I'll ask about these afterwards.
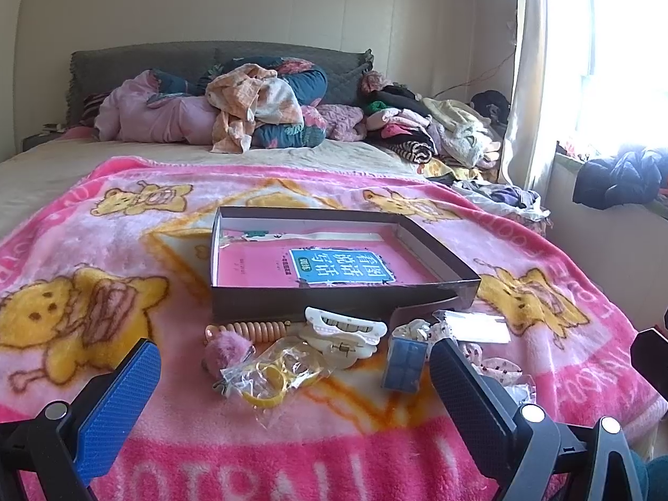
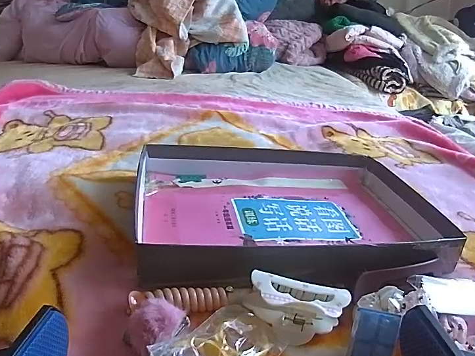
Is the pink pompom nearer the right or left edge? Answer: left
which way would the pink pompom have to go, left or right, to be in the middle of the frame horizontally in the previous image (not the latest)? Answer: right
